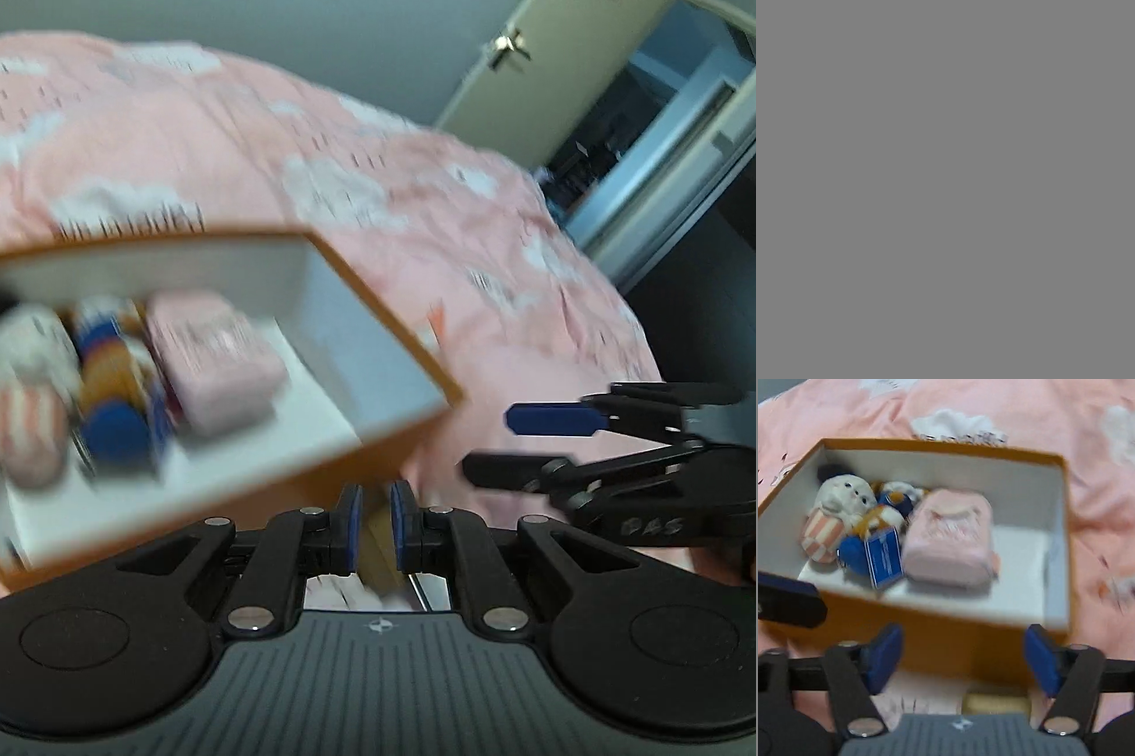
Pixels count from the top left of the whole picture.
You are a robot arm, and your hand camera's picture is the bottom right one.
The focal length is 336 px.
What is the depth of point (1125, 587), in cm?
30.4
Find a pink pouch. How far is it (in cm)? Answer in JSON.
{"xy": [951, 536], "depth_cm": 33.6}
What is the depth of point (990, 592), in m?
0.36
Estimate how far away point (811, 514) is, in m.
0.36
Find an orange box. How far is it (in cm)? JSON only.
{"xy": [935, 625], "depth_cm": 22.3}
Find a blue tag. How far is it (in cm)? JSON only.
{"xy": [877, 545], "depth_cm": 33.0}
